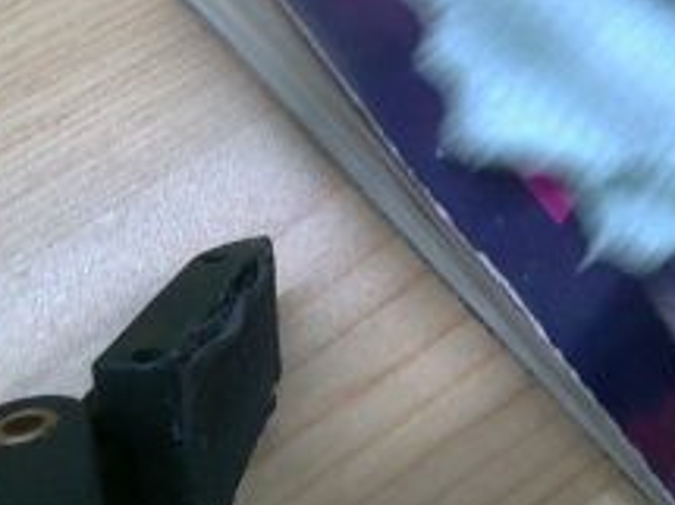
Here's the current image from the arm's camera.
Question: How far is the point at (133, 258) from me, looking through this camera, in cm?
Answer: 11.2 cm

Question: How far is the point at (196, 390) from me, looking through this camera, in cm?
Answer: 6.8 cm

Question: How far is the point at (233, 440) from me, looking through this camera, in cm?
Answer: 7.7 cm

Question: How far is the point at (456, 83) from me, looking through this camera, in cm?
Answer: 10.3 cm

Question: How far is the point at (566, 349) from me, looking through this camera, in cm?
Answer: 9.7 cm

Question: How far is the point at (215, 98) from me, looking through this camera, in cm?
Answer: 11.9 cm

